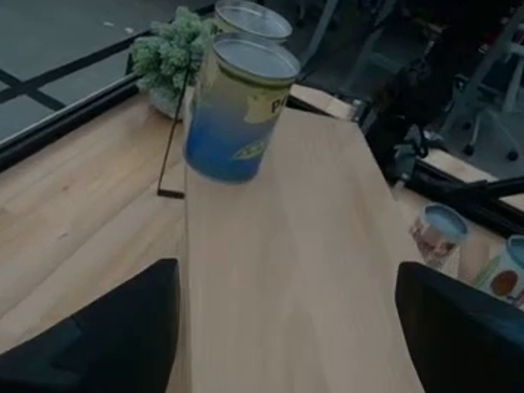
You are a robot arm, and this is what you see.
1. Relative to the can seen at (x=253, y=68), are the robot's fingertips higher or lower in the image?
Lower.
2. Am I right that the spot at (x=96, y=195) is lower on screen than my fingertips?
No.
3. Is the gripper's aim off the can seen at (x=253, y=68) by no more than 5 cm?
Yes.
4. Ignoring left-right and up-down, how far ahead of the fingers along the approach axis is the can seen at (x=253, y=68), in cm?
25.0
